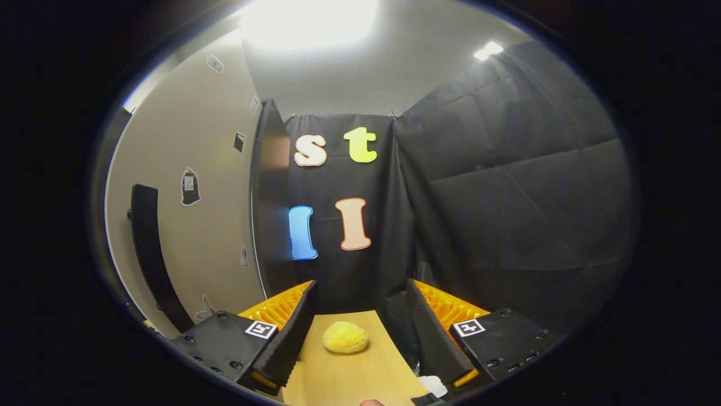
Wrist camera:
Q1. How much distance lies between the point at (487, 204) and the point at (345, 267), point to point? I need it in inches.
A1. 27.9

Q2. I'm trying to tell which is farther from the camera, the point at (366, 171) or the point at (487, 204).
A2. point at (366, 171)

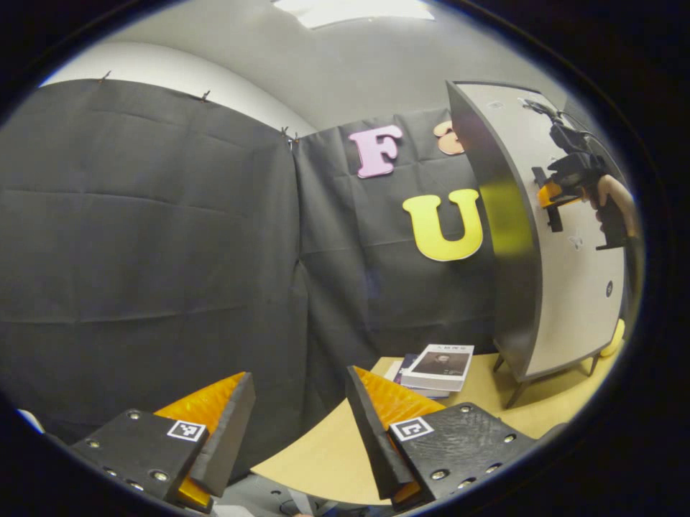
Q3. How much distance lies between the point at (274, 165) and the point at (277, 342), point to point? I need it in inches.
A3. 37.9

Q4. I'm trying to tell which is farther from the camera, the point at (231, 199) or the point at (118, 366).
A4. point at (231, 199)

